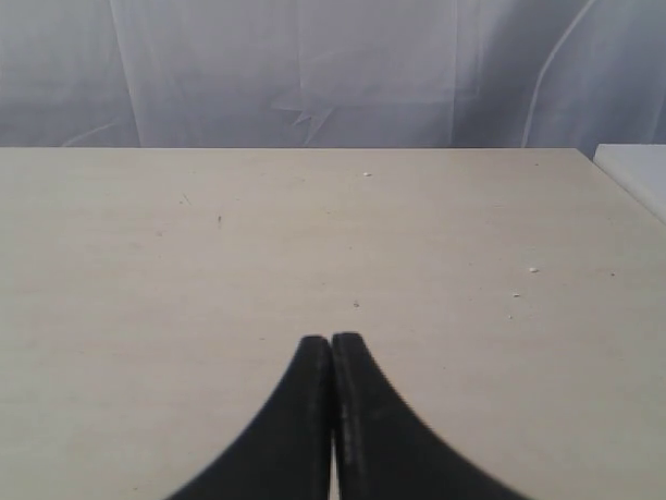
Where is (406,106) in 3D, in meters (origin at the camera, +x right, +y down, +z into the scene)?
(0.106, -0.207, 0.767)

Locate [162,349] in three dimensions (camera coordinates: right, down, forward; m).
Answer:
(-0.121, 0.070, 0.384)

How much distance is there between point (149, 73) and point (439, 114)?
41.3 cm

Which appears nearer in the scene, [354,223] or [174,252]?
[174,252]

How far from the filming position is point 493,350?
0.388 meters

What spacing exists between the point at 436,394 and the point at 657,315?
0.200m

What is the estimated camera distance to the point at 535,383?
0.363 meters

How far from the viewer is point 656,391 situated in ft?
1.177

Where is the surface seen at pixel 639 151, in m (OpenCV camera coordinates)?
(0.375, -0.120, 0.663)

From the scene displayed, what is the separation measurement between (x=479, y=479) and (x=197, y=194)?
54.8 cm

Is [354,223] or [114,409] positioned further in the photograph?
[354,223]

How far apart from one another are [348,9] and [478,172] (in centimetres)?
27.1

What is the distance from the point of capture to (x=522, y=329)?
407 millimetres

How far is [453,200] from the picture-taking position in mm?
574

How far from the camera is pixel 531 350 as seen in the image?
15.31 inches

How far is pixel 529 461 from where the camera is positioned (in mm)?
315

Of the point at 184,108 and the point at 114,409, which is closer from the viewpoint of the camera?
the point at 114,409

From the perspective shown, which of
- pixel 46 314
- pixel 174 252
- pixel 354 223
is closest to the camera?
pixel 46 314

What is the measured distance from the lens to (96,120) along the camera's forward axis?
30.76 inches

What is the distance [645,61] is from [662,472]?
1.998 ft

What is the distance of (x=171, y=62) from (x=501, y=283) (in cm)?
53.7

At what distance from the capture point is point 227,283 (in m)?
0.448

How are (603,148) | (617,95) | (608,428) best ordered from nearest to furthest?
(608,428) → (603,148) → (617,95)
